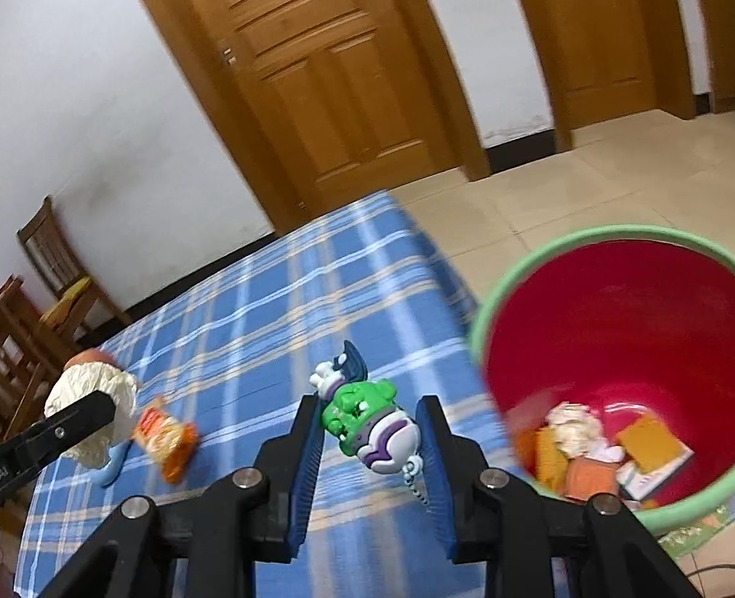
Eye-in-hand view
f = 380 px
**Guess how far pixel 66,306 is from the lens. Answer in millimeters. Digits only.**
1382

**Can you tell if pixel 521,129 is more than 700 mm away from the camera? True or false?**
true

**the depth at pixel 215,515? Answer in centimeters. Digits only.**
6.3

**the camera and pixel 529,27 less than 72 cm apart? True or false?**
false

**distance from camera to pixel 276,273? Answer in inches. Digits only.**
16.0

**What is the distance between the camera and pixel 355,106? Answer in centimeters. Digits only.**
155.3

